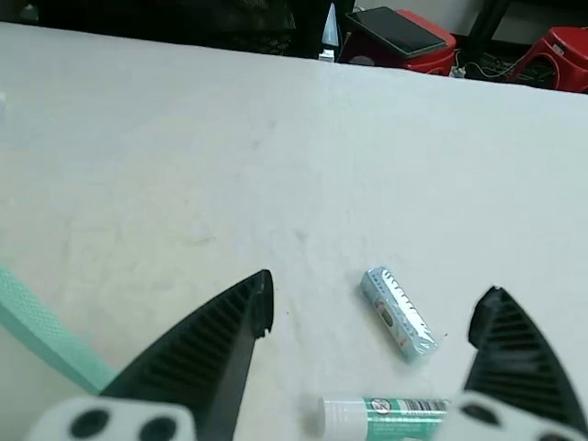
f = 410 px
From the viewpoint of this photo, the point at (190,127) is 354 millimeters away.
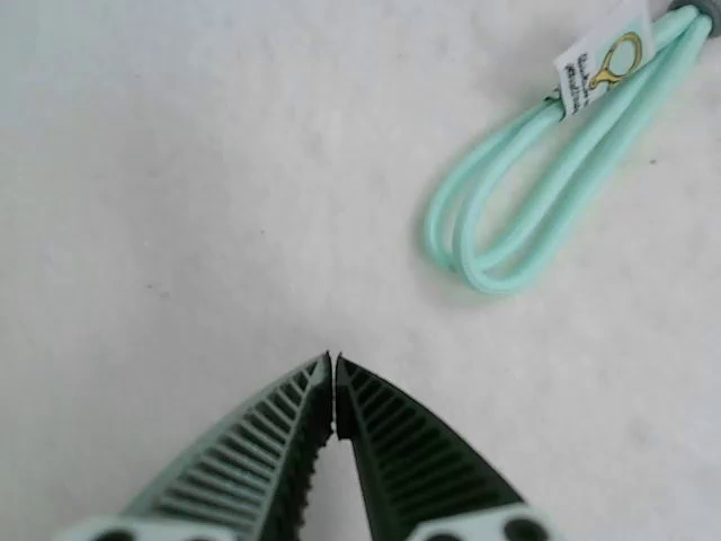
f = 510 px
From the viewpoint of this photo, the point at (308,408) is 110 millimeters away.
